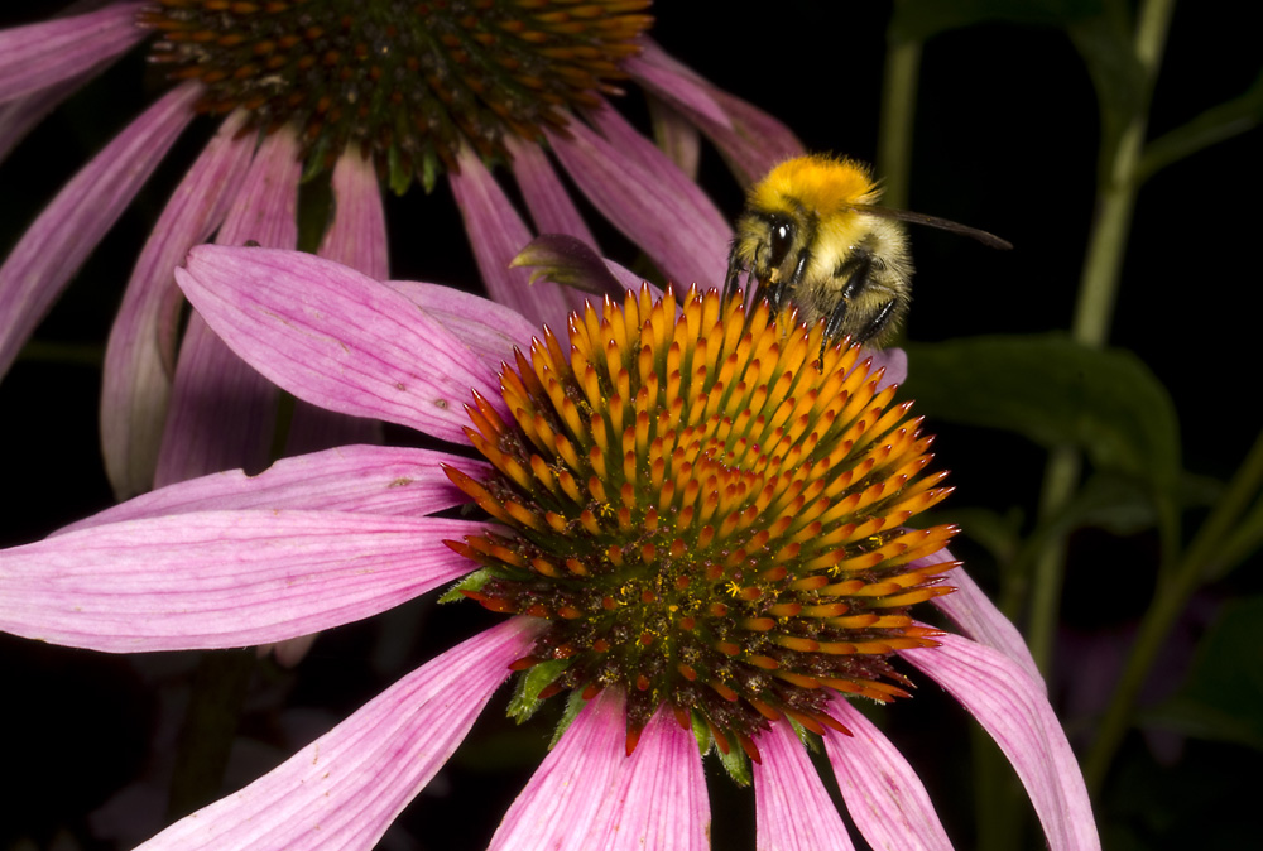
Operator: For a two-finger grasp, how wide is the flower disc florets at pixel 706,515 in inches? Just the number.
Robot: 1.1
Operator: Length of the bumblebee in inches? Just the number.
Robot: 0.6
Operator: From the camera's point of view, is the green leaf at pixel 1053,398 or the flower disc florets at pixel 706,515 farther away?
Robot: green leaf
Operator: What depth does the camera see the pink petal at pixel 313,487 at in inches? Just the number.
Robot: 4.4
